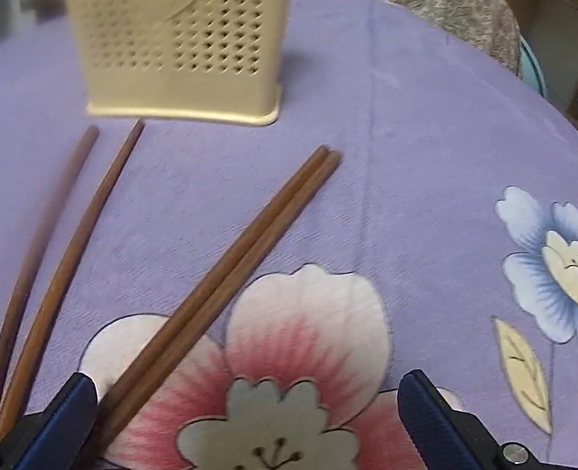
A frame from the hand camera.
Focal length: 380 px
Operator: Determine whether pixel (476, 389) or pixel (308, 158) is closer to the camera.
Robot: Pixel (476, 389).
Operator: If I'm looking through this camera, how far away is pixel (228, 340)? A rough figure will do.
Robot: 136mm.
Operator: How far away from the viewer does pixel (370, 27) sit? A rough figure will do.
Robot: 412mm.
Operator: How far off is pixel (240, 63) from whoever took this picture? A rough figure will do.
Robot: 202mm.
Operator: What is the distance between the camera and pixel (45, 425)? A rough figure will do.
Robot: 69mm.
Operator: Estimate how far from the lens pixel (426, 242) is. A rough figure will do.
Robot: 184mm.
